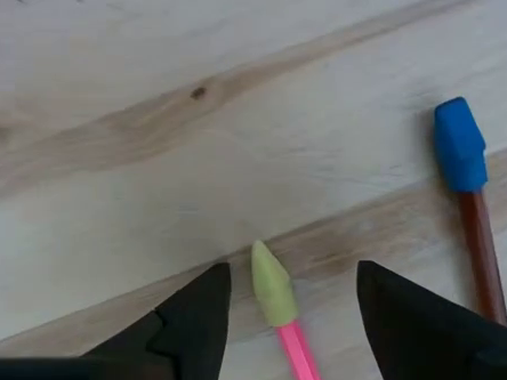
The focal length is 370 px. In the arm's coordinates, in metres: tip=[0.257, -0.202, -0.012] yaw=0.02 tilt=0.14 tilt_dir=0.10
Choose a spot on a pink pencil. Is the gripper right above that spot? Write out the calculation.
Pink pencil: pixel (284, 320)
Going straight down, the gripper lands at: (289, 274)
Offset right in the picture ≈ -0.001 m
Offset up in the picture ≈ -0.013 m
Picture right, in the arm's axes = (cos(yaw), sin(yaw)) = (cos(0.02), sin(0.02)) = (1.000, 0.020)
Picture up, in the arm's axes = (-sin(yaw), cos(yaw)) = (-0.020, 1.000)
Move = offset right · picture right + offset up · picture up = -0.001 · (1.000, 0.020) + (-0.013) · (-0.020, 1.000) = (-0.001, -0.013) m
New position = tip + move = (0.257, -0.202) + (-0.001, -0.013) = (0.256, -0.215) m
Length of the move = √((-0.001)² + (-0.013)²) = 0.013 m
Lined up (within 0.02 m)? 0.013 < 0.02, so yes
